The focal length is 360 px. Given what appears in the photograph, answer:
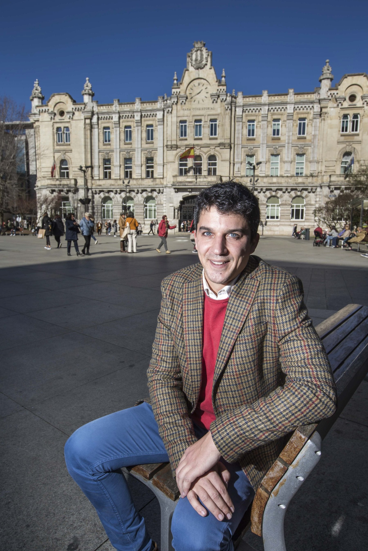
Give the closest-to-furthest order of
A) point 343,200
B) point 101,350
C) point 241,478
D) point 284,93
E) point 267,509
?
point 267,509, point 241,478, point 101,350, point 343,200, point 284,93

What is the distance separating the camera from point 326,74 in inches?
1526

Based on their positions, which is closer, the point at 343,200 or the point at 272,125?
the point at 343,200

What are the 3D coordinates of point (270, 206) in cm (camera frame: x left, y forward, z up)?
(-986, 4103, 791)

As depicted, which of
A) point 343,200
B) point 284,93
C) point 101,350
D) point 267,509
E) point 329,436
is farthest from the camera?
point 284,93

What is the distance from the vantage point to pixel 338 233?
24.1 metres

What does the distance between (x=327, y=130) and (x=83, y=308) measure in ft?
132

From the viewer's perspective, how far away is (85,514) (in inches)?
78.7

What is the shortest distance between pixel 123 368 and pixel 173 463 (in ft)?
7.40

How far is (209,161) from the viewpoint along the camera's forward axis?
41.5 metres

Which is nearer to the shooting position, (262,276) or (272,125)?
(262,276)

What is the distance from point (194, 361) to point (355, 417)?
6.50 ft

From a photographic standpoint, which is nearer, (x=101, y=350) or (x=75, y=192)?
(x=101, y=350)

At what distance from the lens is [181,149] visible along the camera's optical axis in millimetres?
41750

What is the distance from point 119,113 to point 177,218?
14491 mm

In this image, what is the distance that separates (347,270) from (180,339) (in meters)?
10.8

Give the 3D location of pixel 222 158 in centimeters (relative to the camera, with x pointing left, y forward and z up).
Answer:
(-436, 4084, 1322)

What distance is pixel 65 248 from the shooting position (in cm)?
1847

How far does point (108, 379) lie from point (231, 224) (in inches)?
95.3

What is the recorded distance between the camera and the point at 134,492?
2.21m

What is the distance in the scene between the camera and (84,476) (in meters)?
1.67

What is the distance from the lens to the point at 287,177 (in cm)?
3981

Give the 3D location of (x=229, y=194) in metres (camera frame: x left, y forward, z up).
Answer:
(-0.21, 1.68, 0.38)
